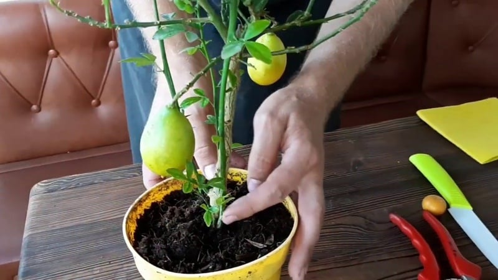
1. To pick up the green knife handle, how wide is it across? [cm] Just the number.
2.7
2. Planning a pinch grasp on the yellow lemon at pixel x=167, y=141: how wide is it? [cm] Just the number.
6.9
